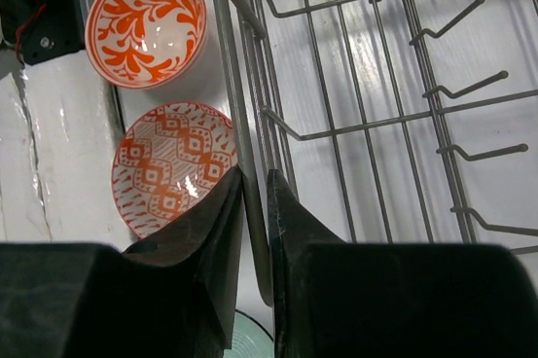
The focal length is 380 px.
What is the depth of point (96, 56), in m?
0.34
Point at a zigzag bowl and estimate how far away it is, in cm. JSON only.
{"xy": [173, 169], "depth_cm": 35.4}
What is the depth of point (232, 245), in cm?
8.7
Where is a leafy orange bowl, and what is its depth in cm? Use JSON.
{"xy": [144, 23], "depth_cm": 37.7}
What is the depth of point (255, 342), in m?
0.31
